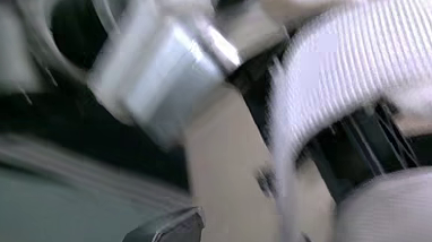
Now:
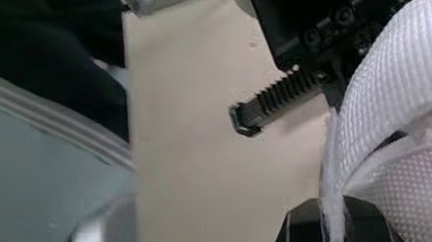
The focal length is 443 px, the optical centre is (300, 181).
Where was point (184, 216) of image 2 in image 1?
out of view
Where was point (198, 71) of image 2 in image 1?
[244, 147]
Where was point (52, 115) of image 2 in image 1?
[145, 188]
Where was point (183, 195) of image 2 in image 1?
out of view
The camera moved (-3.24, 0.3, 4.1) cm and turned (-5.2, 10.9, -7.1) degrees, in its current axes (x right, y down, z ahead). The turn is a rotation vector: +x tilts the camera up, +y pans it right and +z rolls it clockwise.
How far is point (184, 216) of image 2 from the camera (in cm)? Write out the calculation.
Same point in image 1: out of view, so can't triangulate
Depth ≈ 21.1 cm
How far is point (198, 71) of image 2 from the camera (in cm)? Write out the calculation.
Same point in image 1: (244, 147)
Lens distortion: small
Corrected for the turn = (244, 147) rotated by (5.2, -10.9, 7.1) degrees = (162, 91)
Shift in x = 162 - 198 = -36 px
Pixels from centre = 162 - 300 = -138 px
Depth = (focal length × move right - pixels from centre × move ahead) / shift = (443 × (-3.24) - (-138) × 4.1) / (-36) = (-1435.32 - (-565.8)) / (-36) = -869.52 / (-36) = 24.2 cm
